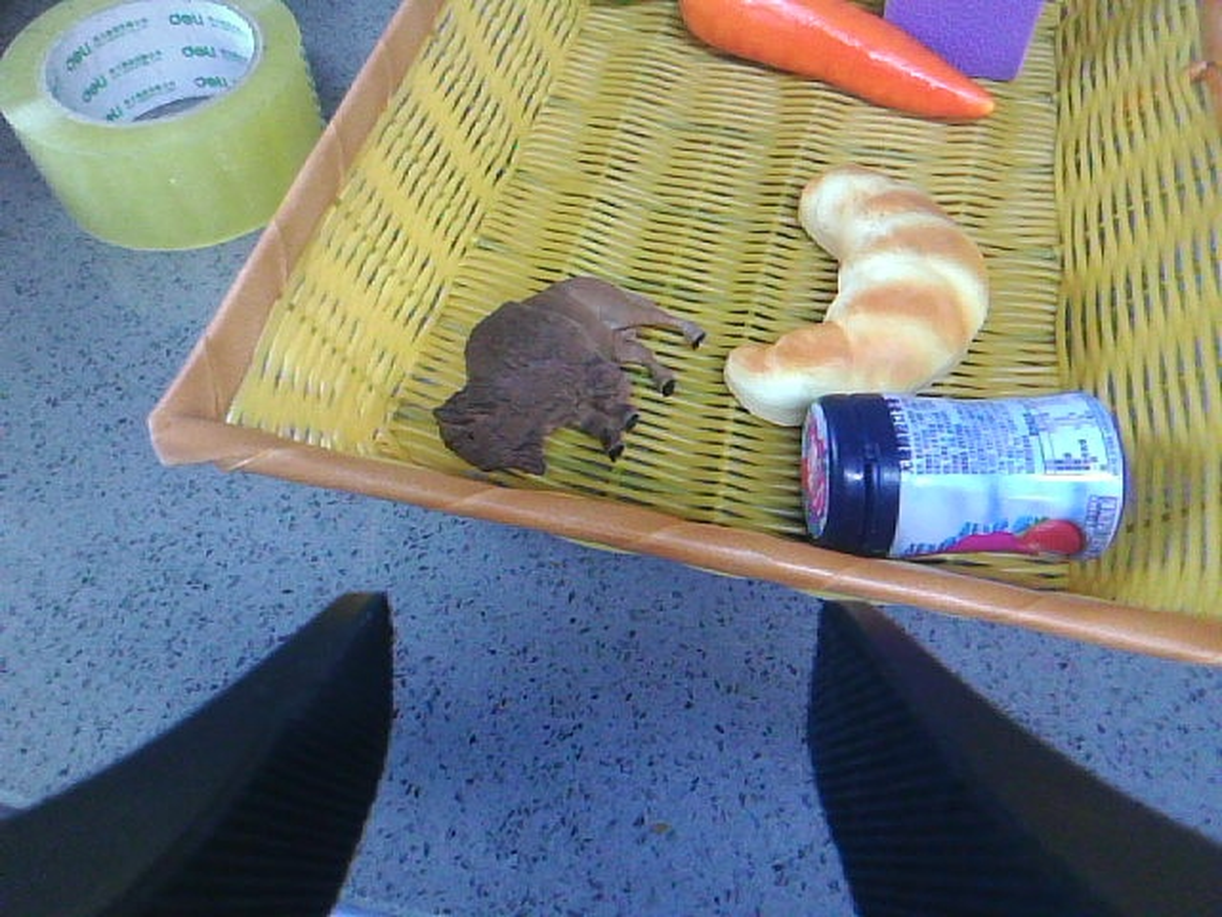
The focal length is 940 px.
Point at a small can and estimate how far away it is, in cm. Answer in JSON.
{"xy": [967, 474], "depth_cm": 25.5}
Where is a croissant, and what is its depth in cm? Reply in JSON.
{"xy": [869, 297], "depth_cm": 30.2}
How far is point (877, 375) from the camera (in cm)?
29.2
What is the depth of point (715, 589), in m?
0.289
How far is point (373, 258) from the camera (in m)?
0.299
